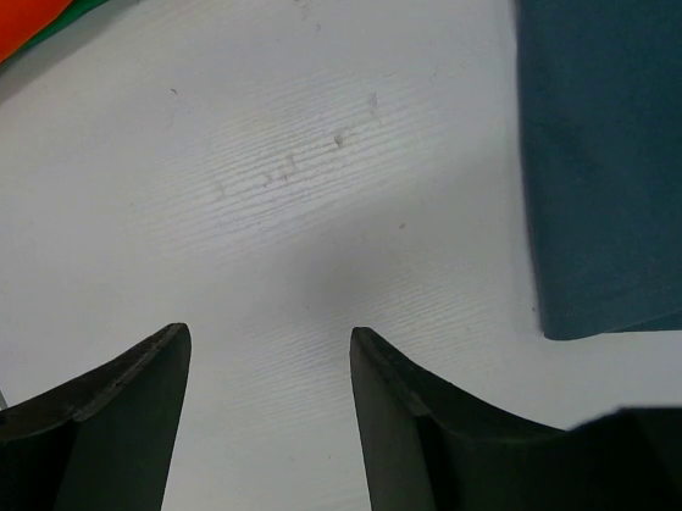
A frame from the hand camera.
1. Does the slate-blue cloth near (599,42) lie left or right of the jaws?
For the slate-blue cloth, it's right.
